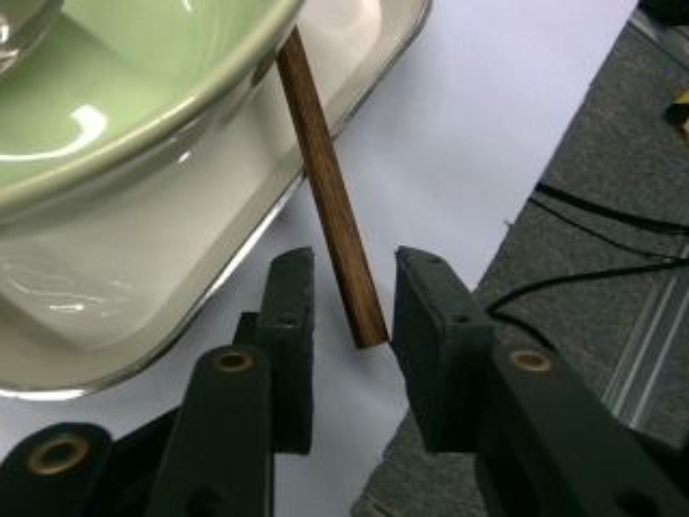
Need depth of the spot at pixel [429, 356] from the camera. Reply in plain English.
Somewhere near 7.7 centimeters.
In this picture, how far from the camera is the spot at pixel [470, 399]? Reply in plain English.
Close to 7.4 centimeters.
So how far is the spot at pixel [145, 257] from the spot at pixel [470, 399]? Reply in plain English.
Looks like 7.8 centimeters.
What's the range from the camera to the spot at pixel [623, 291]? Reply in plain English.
Looks like 90.9 centimeters.
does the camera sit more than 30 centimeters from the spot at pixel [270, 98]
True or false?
false
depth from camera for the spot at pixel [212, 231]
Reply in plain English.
About 11.3 centimeters.
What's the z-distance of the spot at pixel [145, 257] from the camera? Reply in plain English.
I'd say 10.8 centimeters.
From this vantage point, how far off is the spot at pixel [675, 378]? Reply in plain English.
Estimated at 90.8 centimeters.
